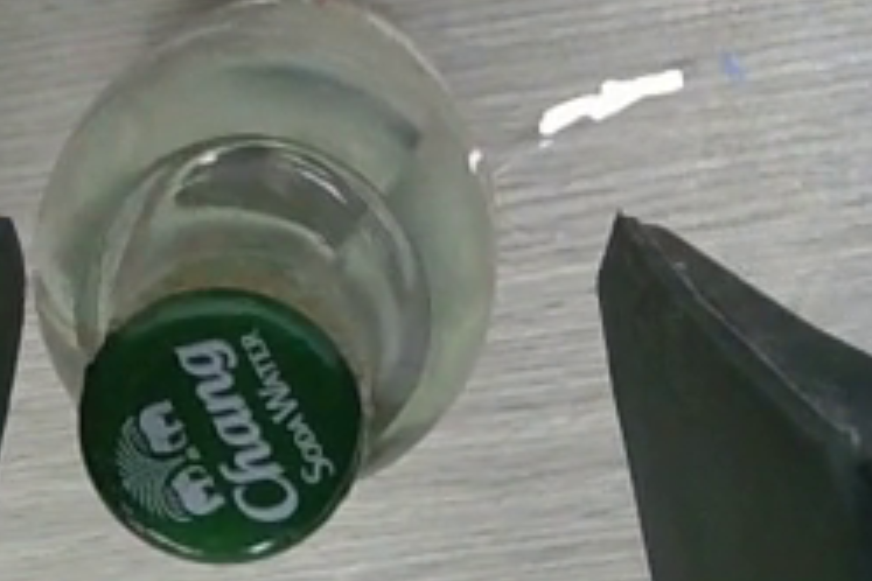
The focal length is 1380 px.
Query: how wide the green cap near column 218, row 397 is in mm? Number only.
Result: 26
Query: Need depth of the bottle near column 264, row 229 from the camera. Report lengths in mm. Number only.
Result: 142
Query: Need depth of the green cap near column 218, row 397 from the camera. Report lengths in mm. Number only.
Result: 125
